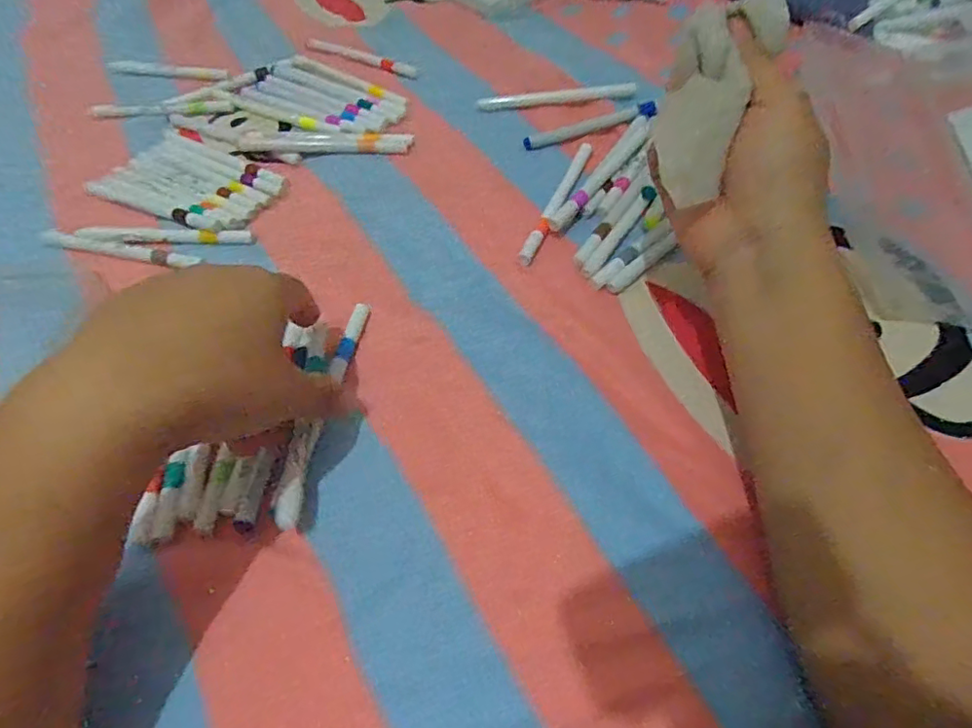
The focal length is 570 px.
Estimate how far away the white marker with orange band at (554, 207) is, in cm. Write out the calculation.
Opposite edges: (590, 143), (521, 263)
Real size ≈ 9.5 cm
Apparent size = √((590 − 521)² + (263 − 143)²) = 138 px
Depth = focal length × real size ÷ apparent size = 570 × 9.5 ÷ 138 = 39.2 cm
